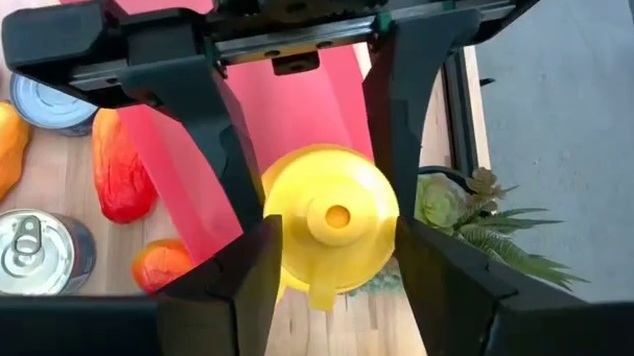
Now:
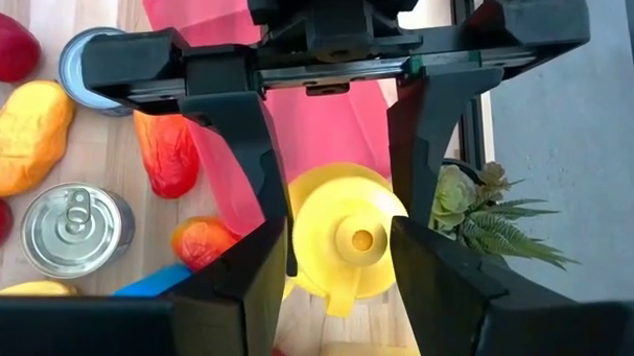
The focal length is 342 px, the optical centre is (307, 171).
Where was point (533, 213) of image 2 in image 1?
[531, 224]
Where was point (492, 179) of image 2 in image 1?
[483, 186]
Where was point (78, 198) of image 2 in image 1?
[28, 227]
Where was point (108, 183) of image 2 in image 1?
[67, 209]
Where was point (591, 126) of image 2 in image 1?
[601, 126]
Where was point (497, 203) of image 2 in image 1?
[492, 213]
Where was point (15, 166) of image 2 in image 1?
out of view
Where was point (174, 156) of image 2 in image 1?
[128, 177]
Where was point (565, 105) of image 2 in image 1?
[572, 106]
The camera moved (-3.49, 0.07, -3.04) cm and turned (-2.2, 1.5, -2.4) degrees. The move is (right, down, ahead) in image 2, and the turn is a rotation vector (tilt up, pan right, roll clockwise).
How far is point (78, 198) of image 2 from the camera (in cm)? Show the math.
Match in image 1: (28, 227)
Lens distortion: small
Without the rotation = (28, 227) rotated by (2.2, -1.5, 2.4) degrees = (12, 203)
Disparity in x = 12 - 78 = -66 px
Pixels from centre = 12 - 307 = -295 px
Depth = (focal length * move right - pixels from centre * move ahead) / disparity = (342 * (-3.49) - (-295) * (-3.04)) / (-66) = (-1193.58 - 896.8) / (-66) = -2090.38 / (-66) = 31.7 cm
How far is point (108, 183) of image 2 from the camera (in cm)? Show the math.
Match in image 1: (67, 209)
Lens distortion: small
Without the rotation = (67, 209) rotated by (2.2, -1.5, 2.4) degrees = (53, 186)
Disparity in x = 53 - 108 = -55 px
Pixels from centre = 53 - 307 = -254 px
Depth = (focal length * move right - pixels from centre * move ahead) / disparity = (342 * (-3.49) - (-254) * (-3.04)) / (-55) = (-1193.58 - 772.16) / (-55) = -1965.74 / (-55) = 35.7 cm
